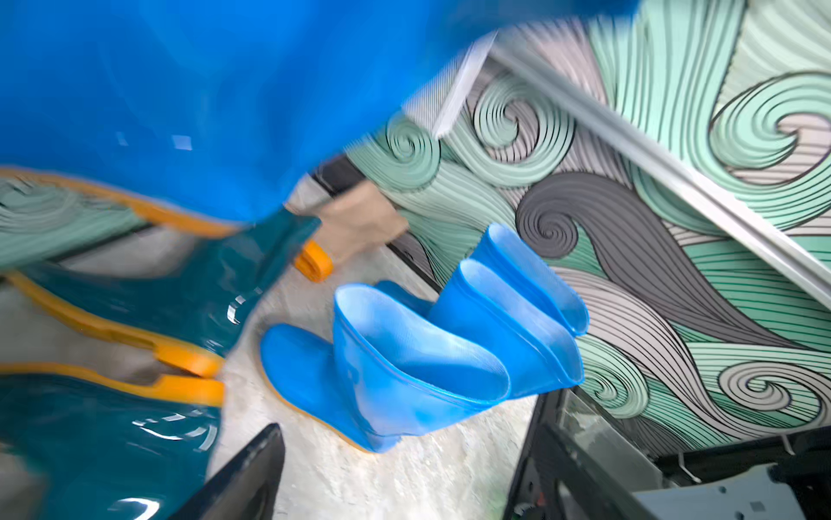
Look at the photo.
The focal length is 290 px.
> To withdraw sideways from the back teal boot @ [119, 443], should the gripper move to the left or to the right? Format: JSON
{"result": "right"}
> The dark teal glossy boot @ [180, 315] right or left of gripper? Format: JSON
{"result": "left"}
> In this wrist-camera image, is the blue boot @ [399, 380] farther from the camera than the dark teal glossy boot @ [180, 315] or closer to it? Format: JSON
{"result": "closer"}
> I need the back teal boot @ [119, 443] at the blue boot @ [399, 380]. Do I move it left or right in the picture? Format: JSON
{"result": "right"}
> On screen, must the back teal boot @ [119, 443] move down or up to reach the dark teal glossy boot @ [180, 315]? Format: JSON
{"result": "up"}
